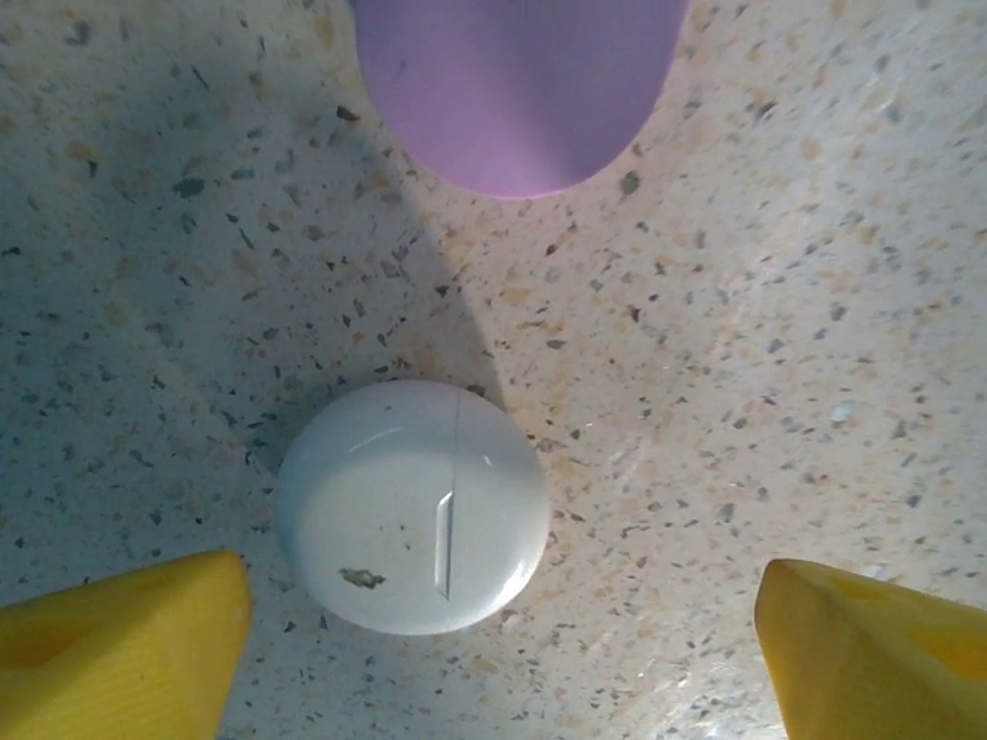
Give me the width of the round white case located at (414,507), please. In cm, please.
4.7
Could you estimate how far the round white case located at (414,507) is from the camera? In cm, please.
9.8
